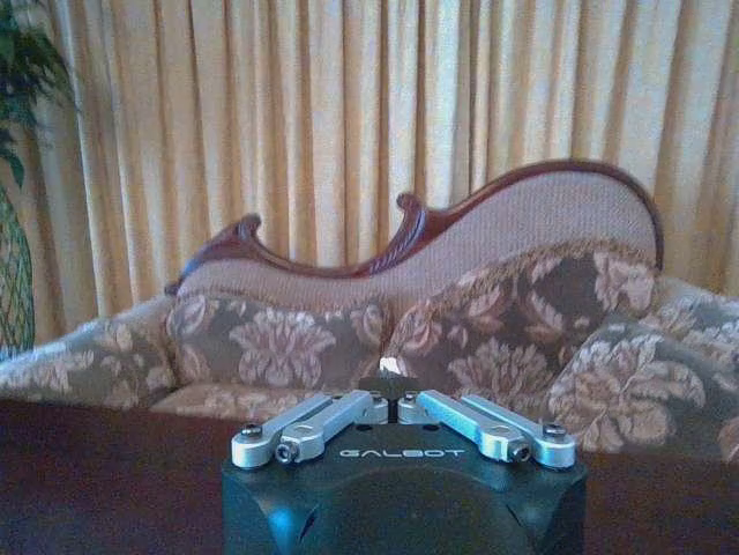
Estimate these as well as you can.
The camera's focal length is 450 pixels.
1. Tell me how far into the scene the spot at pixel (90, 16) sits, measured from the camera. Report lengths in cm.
204.1
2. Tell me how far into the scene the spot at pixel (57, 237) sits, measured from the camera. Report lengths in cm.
230.1
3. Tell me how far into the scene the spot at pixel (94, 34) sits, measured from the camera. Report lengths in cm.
205.5
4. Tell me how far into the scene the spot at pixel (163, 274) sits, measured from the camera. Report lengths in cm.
230.3
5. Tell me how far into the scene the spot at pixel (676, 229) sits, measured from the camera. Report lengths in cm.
188.7
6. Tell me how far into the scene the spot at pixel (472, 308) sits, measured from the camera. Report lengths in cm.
126.0
